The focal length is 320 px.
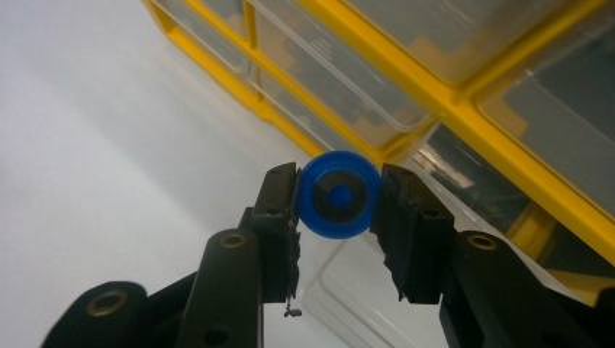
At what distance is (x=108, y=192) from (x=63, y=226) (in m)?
0.05

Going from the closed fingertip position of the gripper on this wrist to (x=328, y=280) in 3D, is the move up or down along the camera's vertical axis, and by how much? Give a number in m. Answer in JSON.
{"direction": "down", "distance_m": 0.102}

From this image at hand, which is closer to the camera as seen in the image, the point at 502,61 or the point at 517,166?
the point at 502,61

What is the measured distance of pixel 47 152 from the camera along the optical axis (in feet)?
1.04

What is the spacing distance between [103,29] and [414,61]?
36.2 cm

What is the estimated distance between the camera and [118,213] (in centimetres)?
31.4

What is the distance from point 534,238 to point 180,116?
13.11 inches

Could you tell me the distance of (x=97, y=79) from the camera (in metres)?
0.34

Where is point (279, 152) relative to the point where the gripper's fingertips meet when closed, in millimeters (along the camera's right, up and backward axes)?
(-38, 29, -227)

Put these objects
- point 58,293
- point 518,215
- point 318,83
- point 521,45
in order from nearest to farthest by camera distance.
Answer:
point 521,45 < point 318,83 < point 518,215 < point 58,293

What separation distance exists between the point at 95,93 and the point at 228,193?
17.9 cm

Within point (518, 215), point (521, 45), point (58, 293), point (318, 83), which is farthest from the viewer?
point (58, 293)

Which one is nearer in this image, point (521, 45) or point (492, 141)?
point (521, 45)

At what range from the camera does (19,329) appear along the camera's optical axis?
28.9cm

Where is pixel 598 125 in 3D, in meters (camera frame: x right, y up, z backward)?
(0.095, 0.016, -0.102)

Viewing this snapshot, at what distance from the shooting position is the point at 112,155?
32.3 cm

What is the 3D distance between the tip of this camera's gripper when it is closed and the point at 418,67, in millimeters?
66

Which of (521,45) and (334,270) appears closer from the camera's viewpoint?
(521,45)

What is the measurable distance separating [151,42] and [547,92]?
14.57 inches

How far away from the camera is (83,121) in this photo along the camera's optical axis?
32.6cm

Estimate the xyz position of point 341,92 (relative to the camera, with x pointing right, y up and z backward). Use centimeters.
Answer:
(2.1, 4.9, -19.0)

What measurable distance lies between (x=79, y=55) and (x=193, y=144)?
15.9 cm

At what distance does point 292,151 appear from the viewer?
13.42 inches

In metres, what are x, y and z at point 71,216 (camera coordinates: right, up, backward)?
(-0.232, -0.043, -0.309)

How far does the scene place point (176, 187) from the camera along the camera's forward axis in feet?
1.06

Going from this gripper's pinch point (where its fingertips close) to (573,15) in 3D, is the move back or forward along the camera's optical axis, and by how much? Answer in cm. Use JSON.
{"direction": "back", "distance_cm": 2.7}

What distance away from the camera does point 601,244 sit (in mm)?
129
